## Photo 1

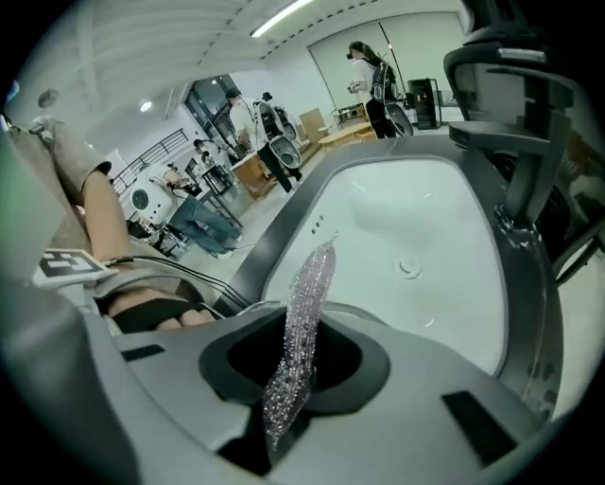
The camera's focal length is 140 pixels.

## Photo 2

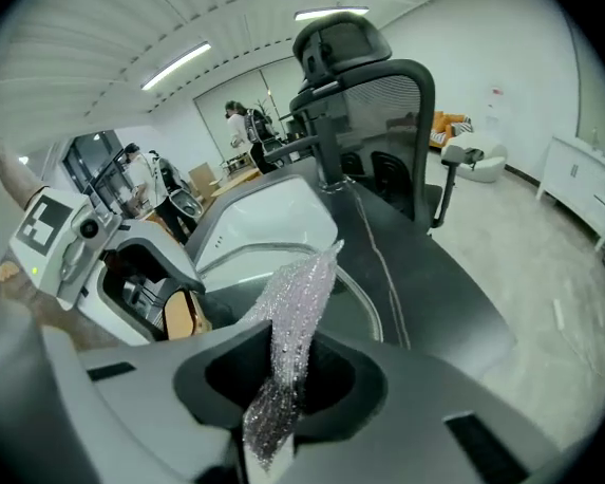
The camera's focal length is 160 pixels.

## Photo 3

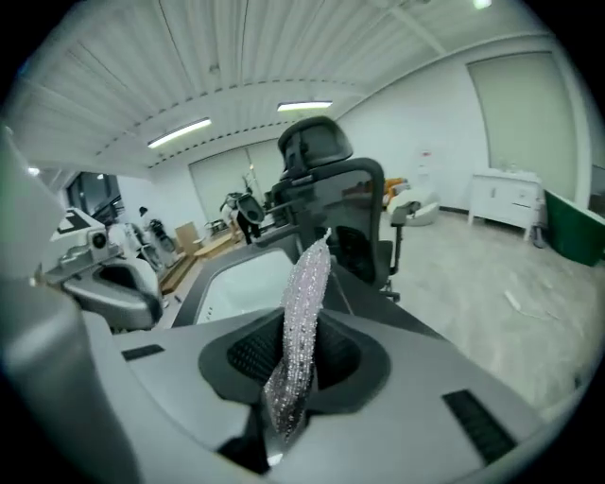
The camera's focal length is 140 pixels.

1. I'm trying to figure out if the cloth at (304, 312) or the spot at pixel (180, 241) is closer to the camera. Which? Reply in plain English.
The cloth at (304, 312) is nearer.
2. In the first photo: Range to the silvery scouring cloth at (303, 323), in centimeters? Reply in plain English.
8 centimetres.
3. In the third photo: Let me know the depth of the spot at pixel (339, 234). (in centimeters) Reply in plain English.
The camera is 67 centimetres from the spot at pixel (339, 234).
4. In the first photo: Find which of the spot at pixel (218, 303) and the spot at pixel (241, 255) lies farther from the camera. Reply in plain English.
The spot at pixel (241, 255) is the more distant one.
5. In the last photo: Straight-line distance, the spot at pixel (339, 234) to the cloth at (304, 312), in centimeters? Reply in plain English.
Around 62 centimetres, point to point.
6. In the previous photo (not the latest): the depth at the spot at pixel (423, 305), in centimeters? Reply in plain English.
Roughly 13 centimetres from the viewpoint.
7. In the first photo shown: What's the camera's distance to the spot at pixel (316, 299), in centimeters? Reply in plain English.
I'd estimate 8 centimetres.
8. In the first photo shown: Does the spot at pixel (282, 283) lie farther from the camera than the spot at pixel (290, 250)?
Nope.
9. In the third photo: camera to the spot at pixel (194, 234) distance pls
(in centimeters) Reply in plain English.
About 348 centimetres.
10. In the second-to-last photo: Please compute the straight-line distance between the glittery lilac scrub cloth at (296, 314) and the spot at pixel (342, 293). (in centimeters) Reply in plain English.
Somewhere around 9 centimetres.
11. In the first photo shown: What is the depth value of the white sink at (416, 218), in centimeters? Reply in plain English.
The white sink at (416, 218) sits about 29 centimetres away.
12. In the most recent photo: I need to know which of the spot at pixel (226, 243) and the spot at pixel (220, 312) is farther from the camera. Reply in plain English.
The spot at pixel (226, 243), I'd say.
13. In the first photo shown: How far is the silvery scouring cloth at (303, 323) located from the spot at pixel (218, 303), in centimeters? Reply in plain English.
I'd say 21 centimetres.
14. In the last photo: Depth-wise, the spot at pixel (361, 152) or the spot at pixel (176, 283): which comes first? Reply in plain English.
I'd say the spot at pixel (176, 283).
